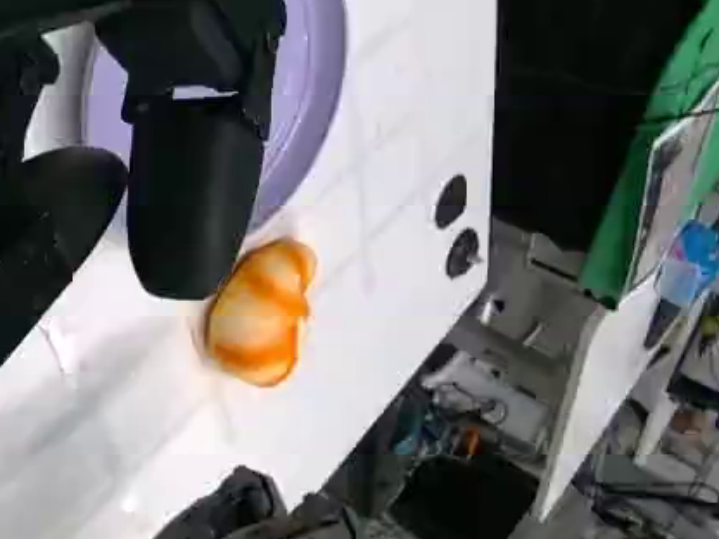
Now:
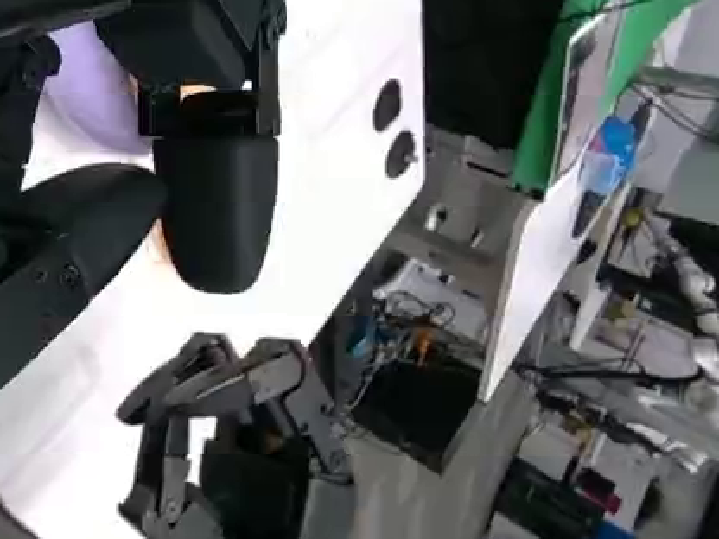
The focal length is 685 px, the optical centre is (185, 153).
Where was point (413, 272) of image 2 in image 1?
[464, 363]
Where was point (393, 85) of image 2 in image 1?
[459, 181]
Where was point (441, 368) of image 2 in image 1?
[490, 468]
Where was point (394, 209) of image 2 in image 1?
[452, 312]
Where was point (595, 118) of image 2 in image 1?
[676, 224]
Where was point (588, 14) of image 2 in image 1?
[675, 117]
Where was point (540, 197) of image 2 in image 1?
[612, 306]
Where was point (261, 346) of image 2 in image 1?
[309, 505]
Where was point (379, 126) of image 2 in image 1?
[441, 223]
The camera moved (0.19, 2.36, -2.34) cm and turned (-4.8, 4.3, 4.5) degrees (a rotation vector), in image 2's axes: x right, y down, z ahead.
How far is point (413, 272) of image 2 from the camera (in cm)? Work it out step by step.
Match in image 1: (464, 363)
Lens distortion: small
Corrected for the turn = (464, 363) rotated by (4.8, -4.3, -4.5) degrees = (413, 278)
Parallax in y = 278 - 272 = 6 px, too small to triangulate
Depth: about 276.1 cm
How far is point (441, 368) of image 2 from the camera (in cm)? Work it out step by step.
Match in image 1: (490, 468)
Lens distortion: small
Corrected for the turn = (490, 468) rotated by (4.8, -4.3, -4.5) degrees = (442, 372)
Parallax in y = 372 - 368 = 4 px, too small to triangulate
Depth: about 273.9 cm
